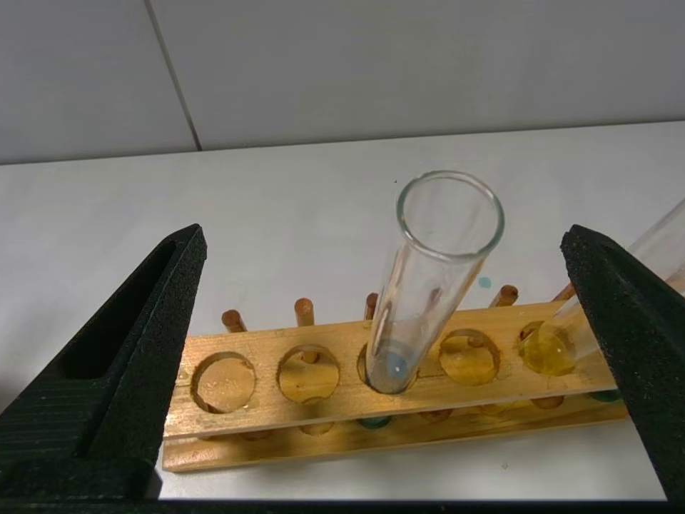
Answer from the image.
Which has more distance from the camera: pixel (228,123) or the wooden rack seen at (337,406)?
Farther: pixel (228,123)

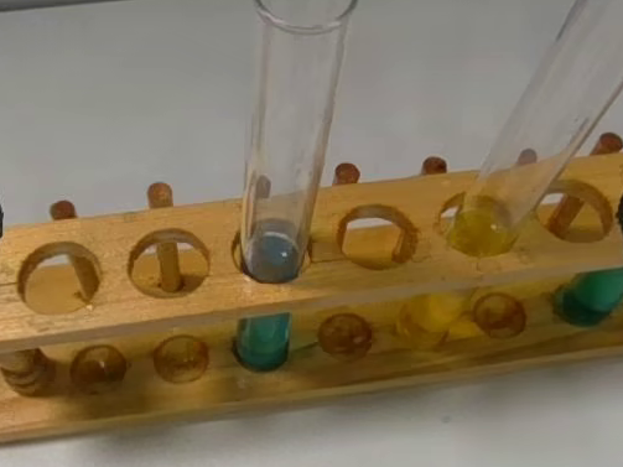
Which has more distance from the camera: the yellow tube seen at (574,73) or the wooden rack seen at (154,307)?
Farther: the wooden rack

